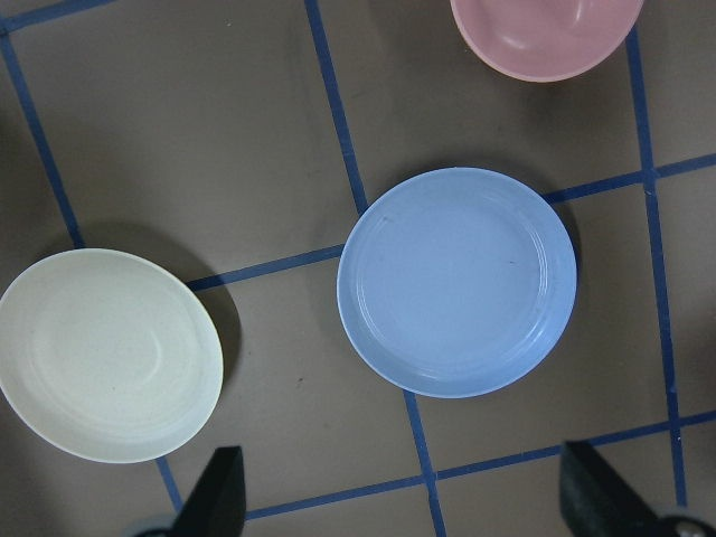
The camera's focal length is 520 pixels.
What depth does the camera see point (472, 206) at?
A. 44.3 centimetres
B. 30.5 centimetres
A
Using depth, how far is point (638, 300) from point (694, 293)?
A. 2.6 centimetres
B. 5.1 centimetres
B
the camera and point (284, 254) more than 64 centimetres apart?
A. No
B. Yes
A
